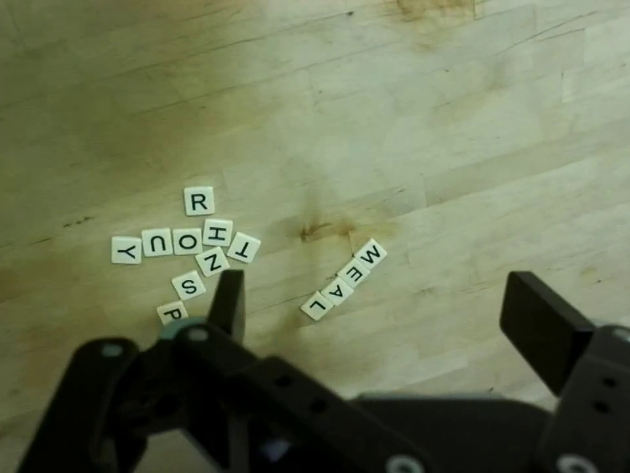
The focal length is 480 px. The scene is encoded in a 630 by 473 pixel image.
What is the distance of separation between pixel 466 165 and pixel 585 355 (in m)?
0.261

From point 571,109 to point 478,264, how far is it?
0.418 ft

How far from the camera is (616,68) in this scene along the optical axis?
0.346 m

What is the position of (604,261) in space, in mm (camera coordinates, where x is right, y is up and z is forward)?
(239, -21, 419)

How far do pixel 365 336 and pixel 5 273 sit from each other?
0.264 m

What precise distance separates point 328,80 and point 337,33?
2.7cm

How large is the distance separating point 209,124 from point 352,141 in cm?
9.4

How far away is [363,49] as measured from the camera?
0.979 feet

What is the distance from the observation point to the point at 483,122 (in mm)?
339

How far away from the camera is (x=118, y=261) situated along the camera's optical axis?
0.312 m

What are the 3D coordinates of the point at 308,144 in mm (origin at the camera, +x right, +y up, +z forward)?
(-4, 60, 315)

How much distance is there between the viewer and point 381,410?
0.094 metres

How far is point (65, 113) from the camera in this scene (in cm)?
27.1

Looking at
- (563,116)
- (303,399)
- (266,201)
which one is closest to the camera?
(303,399)

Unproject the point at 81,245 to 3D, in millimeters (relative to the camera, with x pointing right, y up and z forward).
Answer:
(-152, -6, 305)

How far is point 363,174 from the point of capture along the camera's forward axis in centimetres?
33.3

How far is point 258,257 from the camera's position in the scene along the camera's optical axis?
33.9cm

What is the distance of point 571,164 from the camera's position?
371mm

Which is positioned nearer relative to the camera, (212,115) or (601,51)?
(212,115)

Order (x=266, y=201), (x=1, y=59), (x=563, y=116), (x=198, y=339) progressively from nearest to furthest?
(x=198, y=339), (x=1, y=59), (x=266, y=201), (x=563, y=116)

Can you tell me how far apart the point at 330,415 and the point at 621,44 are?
364mm

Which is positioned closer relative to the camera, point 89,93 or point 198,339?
point 198,339

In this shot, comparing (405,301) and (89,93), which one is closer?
(89,93)
